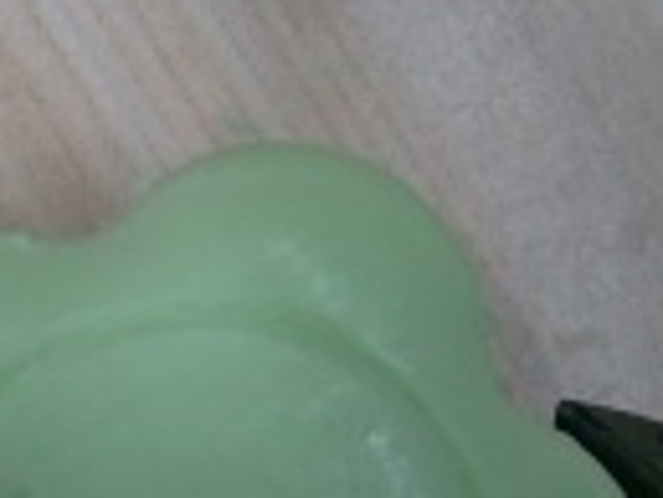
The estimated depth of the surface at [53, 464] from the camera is 61mm.
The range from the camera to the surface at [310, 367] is 64mm.
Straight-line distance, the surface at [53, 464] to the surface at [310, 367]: 16mm.
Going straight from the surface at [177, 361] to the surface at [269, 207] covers 11mm.
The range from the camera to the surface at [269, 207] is 69mm.
